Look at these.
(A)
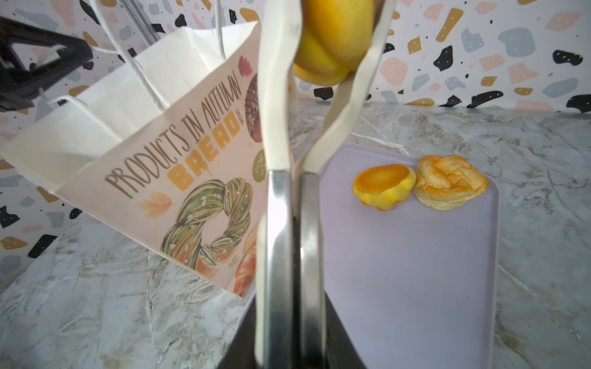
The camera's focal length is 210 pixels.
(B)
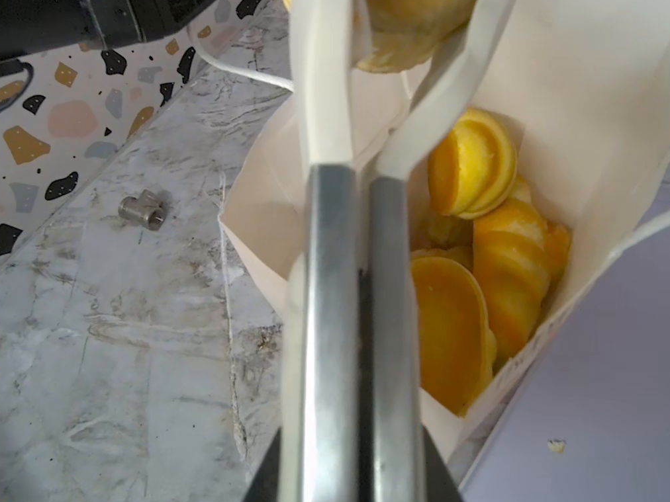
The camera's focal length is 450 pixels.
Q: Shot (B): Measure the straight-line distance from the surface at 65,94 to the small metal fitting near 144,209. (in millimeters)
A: 211 mm
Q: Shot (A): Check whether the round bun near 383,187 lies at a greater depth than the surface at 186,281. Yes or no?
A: No
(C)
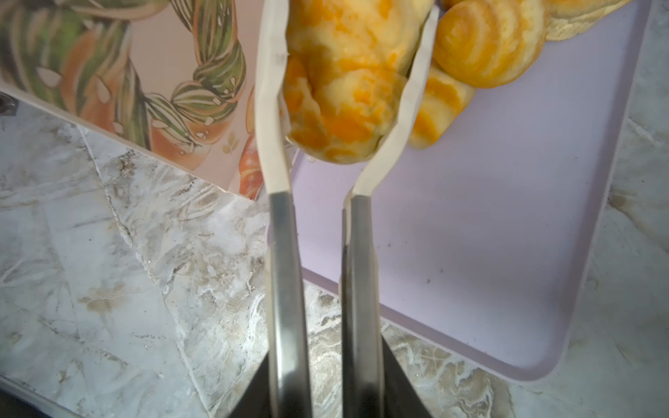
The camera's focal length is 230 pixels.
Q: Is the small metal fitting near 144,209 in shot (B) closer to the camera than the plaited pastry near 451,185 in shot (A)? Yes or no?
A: No
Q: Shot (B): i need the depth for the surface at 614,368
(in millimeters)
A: 365 mm
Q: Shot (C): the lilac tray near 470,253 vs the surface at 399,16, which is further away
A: The lilac tray near 470,253
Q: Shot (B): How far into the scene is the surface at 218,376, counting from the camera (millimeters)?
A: 436 mm
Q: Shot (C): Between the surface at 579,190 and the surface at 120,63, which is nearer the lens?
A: The surface at 120,63
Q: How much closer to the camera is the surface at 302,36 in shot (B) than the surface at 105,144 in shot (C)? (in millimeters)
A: 218 mm
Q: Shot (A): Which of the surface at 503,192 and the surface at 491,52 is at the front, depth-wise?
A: The surface at 503,192
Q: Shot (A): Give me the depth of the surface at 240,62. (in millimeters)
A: 189 mm
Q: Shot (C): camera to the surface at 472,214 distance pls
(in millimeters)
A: 218 mm
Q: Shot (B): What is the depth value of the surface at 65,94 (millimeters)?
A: 581 mm
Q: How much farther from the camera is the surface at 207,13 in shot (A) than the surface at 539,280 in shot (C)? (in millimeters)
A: 336 mm
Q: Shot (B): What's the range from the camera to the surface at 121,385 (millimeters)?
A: 452 mm
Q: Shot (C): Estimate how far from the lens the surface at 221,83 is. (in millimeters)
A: 143 mm
